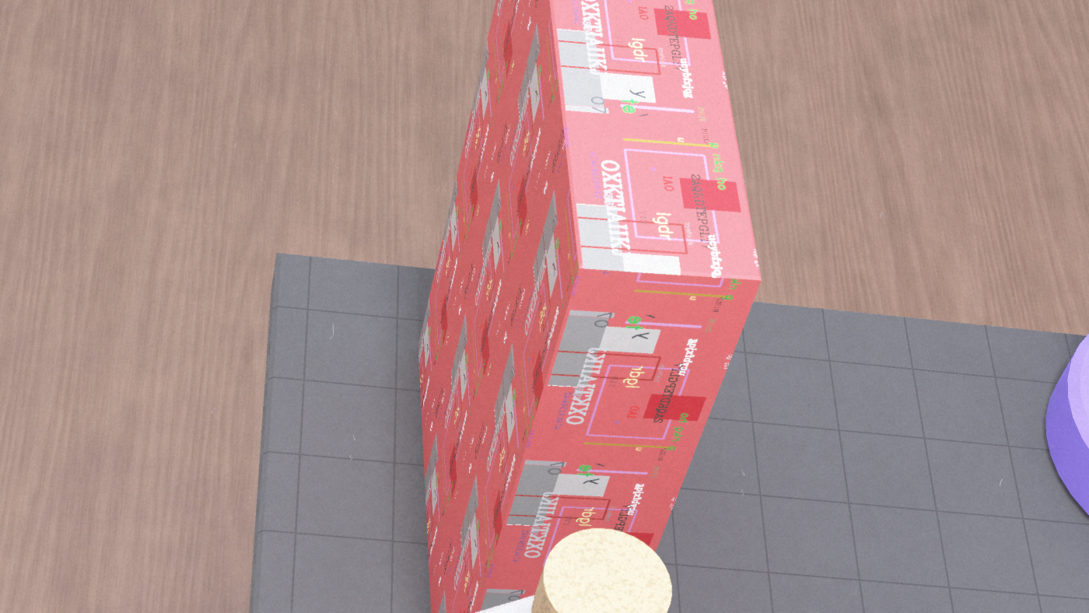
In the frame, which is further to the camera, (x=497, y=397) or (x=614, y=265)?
(x=497, y=397)

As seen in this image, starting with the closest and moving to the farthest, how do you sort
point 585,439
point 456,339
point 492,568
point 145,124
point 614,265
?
1. point 614,265
2. point 585,439
3. point 492,568
4. point 456,339
5. point 145,124

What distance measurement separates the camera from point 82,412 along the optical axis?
204.7cm

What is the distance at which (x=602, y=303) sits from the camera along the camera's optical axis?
0.654m

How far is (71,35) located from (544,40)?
1.716m

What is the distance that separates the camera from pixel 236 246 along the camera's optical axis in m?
2.206

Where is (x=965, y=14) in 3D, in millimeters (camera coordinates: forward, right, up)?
(2637, 485, 337)

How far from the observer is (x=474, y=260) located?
828 mm

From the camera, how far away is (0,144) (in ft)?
7.334

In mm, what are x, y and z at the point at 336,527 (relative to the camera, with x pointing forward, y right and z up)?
(896, -82, -86)

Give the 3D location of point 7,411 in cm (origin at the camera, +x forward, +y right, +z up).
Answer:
(203.3, -47.7, -9.3)

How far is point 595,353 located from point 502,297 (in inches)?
3.88

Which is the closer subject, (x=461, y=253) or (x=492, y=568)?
(x=492, y=568)

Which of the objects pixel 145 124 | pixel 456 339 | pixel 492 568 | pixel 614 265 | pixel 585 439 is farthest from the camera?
pixel 145 124

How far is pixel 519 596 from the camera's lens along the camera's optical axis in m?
0.769

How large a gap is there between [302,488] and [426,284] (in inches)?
4.85

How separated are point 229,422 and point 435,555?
4.001 ft

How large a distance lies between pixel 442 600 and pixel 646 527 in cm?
13.6

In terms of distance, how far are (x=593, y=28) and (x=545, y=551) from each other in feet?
0.566

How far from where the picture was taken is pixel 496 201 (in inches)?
30.97

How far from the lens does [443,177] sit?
7.599ft

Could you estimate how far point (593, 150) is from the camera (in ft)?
2.202

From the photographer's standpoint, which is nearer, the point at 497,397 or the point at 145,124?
the point at 497,397
